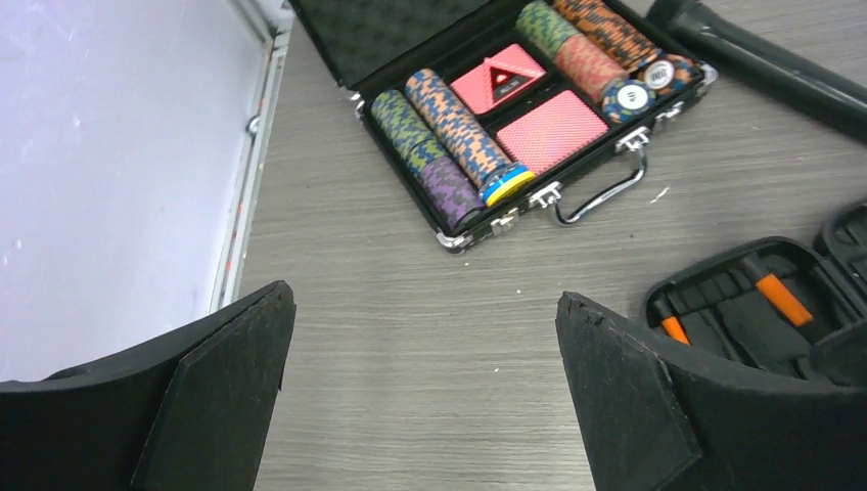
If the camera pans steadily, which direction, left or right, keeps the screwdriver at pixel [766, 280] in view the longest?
right
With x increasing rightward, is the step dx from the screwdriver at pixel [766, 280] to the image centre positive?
no
